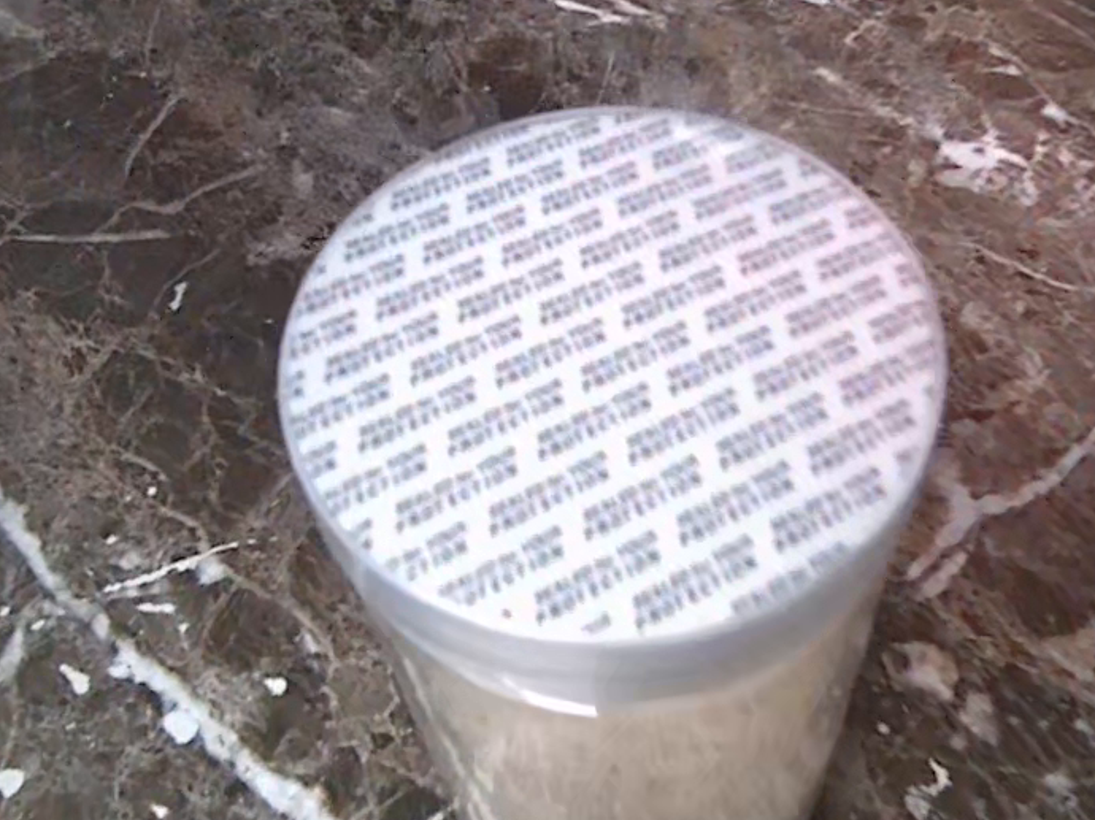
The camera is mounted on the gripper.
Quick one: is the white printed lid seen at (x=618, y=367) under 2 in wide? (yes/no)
no

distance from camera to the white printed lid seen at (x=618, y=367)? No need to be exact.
roughly 13 cm

